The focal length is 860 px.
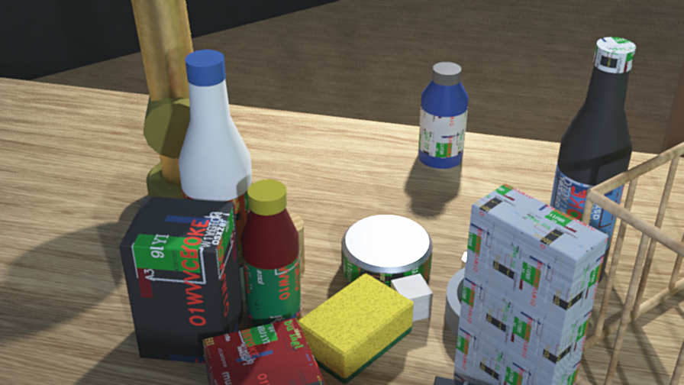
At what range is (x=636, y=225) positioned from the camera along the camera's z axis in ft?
1.923

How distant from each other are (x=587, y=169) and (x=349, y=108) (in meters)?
2.137

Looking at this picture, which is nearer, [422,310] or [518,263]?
[518,263]

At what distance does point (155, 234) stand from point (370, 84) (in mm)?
2356

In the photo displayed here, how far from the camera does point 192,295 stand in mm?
675

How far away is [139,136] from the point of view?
1018 millimetres

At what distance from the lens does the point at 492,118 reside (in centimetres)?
278.6

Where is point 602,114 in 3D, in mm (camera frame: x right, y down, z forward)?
(214, -64, 708)

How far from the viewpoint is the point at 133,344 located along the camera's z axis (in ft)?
2.421

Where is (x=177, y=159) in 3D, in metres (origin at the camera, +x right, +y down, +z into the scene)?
(-0.163, -0.033, 0.853)

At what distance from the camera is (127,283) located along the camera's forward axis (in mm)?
677

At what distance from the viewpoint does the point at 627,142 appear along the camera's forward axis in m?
0.723

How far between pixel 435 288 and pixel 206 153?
25.2cm

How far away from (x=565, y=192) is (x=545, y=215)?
16.6cm

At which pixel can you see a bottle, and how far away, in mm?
(597, 140), 714 mm

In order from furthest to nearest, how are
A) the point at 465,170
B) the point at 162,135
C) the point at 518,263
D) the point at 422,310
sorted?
the point at 465,170
the point at 162,135
the point at 422,310
the point at 518,263

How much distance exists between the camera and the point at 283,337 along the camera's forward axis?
67.5 centimetres

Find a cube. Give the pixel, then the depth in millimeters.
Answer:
(415, 294), 749 millimeters

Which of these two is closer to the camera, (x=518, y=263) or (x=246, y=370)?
(x=518, y=263)

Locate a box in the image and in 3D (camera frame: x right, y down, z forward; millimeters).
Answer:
(525, 292), at (128, 70, 602)
